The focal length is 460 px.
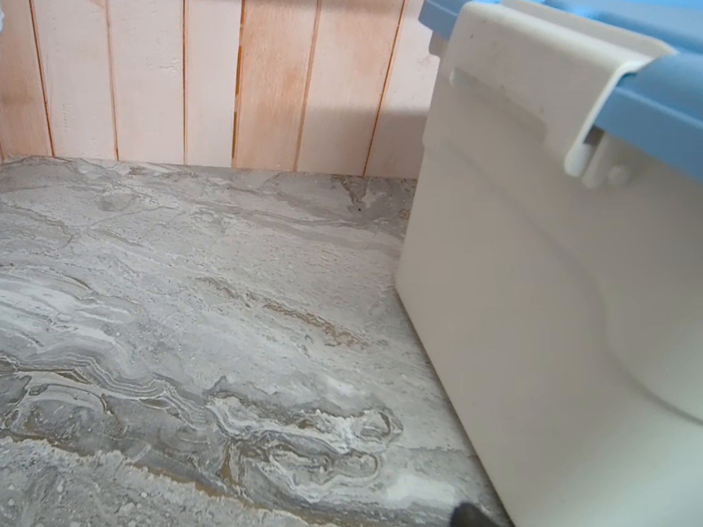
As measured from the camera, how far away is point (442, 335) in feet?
0.946

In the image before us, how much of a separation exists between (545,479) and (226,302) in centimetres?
19.3

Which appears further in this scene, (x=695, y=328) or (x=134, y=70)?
(x=134, y=70)

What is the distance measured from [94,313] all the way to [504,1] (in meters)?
0.268

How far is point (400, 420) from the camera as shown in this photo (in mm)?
270

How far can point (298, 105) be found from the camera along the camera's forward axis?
455 mm

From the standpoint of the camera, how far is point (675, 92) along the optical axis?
14.5 centimetres

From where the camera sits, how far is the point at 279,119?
0.457 meters

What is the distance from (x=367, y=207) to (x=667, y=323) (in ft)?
1.003

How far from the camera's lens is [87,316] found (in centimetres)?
26.6

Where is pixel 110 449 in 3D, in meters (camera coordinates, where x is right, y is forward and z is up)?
(-0.118, 0.205, -0.087)

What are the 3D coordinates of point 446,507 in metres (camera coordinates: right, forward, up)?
(0.041, 0.237, -0.107)

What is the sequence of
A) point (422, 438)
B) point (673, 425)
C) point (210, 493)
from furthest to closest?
point (422, 438) > point (210, 493) > point (673, 425)

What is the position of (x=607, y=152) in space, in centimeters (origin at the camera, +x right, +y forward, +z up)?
(7.2, 16.5, 3.1)

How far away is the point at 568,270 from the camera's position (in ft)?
0.641

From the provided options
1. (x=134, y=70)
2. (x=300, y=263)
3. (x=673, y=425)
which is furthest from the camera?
(x=134, y=70)

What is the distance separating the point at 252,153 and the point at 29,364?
30.1 cm

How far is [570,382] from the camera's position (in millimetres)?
199

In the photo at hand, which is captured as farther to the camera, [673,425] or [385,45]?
[385,45]

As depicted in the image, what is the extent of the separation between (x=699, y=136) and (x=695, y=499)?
0.135 m

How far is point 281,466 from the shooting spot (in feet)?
0.743

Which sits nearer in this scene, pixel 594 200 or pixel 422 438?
pixel 594 200

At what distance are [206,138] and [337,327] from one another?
247 mm
